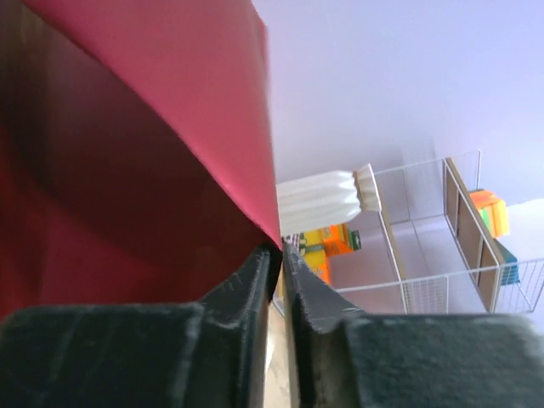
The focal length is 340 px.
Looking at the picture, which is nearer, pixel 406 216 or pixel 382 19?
pixel 382 19

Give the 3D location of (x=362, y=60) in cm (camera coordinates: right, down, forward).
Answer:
(16.9, -30.0, 67.2)

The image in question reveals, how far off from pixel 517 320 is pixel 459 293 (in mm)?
825

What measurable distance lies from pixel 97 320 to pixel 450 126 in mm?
859

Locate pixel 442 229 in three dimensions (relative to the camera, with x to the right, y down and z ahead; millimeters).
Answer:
(434, 53, 883)

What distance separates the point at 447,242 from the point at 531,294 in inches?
8.05

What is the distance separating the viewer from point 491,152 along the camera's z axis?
0.803 m

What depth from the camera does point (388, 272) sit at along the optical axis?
84.5cm

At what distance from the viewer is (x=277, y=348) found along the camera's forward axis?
62.3 cm

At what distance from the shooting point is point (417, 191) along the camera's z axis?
2.813ft

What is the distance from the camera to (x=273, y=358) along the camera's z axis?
0.595 metres

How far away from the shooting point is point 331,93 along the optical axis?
71.9 cm

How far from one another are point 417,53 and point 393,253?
0.401m

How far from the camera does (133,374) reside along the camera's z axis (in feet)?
0.117

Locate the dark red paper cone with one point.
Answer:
[154,127]

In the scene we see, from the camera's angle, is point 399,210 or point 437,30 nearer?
point 437,30

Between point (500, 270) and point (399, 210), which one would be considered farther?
point (399, 210)

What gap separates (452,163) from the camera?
0.735m
